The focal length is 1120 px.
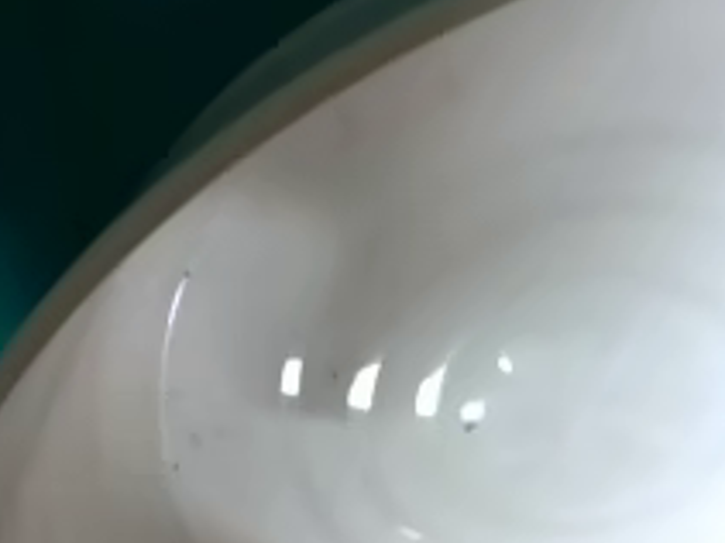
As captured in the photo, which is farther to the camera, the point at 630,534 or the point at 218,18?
the point at 630,534

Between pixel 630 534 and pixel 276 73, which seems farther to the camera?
pixel 630 534

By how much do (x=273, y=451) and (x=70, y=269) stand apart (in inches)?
1.18

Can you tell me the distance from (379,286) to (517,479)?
0.096 feet

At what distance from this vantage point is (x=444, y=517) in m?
0.127

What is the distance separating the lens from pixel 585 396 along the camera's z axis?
12.3 cm

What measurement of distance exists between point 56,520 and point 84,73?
43 mm

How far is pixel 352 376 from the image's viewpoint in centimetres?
11.7

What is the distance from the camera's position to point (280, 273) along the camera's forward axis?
109mm

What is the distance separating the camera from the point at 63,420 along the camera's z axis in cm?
10.4

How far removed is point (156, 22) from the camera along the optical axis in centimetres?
10.0

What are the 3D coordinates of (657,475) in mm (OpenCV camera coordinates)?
(31, 22, 130)

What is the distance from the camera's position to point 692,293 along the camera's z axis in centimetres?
11.9

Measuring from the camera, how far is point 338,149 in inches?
4.09

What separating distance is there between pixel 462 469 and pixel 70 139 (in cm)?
5.5

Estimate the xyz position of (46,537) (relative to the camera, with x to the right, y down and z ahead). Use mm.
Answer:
(-30, 26, 104)

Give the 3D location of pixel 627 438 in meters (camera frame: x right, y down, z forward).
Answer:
(0.027, 0.017, 0.127)

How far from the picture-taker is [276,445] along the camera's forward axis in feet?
0.387

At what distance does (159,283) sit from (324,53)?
2.7 centimetres

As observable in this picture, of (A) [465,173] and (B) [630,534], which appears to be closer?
(A) [465,173]

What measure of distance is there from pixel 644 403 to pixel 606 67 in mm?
38
